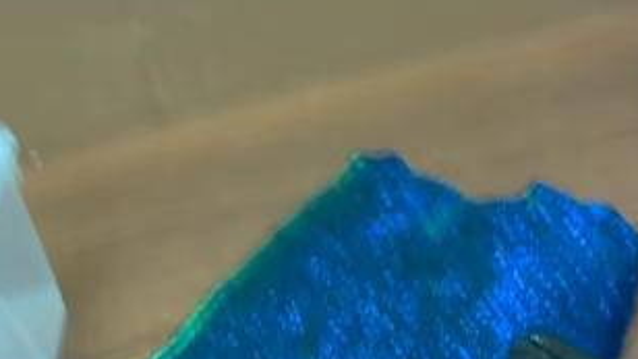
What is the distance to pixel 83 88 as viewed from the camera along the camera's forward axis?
60.8 centimetres

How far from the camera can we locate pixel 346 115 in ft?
1.89

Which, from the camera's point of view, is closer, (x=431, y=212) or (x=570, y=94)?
(x=431, y=212)

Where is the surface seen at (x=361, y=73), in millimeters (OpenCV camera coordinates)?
(37, -98, 629)

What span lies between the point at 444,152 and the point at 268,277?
0.652 feet

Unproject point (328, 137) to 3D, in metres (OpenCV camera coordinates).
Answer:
(0.005, -0.034, 0.555)

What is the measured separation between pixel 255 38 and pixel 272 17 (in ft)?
0.08

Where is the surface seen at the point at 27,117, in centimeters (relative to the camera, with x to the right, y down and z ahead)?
(-28.2, -5.9, 61.5)

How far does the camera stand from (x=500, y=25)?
642 mm

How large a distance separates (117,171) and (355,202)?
267mm

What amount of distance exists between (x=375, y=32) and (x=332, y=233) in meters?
0.30

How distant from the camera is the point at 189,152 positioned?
0.58 m

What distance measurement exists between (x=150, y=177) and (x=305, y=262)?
240mm

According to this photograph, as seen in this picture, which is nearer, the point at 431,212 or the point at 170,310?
the point at 431,212

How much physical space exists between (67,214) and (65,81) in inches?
5.53

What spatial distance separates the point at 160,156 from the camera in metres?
0.58

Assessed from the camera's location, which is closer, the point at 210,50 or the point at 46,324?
the point at 46,324

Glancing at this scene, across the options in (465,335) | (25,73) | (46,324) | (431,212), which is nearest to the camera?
(465,335)

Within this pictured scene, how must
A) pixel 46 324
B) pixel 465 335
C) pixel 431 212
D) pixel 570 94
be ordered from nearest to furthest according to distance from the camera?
pixel 465 335 < pixel 431 212 < pixel 46 324 < pixel 570 94

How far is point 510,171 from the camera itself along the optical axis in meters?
0.48

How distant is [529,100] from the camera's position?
54.0 centimetres

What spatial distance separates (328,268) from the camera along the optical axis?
1.182 feet

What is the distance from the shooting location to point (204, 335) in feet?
1.15
